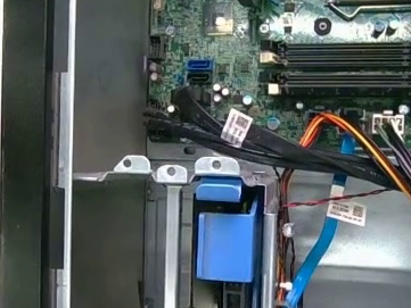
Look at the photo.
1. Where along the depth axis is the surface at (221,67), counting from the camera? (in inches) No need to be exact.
I'd say 12 inches.
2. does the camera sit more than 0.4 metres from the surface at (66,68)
no
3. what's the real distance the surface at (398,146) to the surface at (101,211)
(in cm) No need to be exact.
17 centimetres or so.
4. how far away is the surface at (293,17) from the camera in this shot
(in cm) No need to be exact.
I'd estimate 31 centimetres.
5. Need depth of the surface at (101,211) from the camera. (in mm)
Somewhere near 252 millimetres.
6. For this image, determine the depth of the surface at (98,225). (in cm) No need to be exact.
25 centimetres.
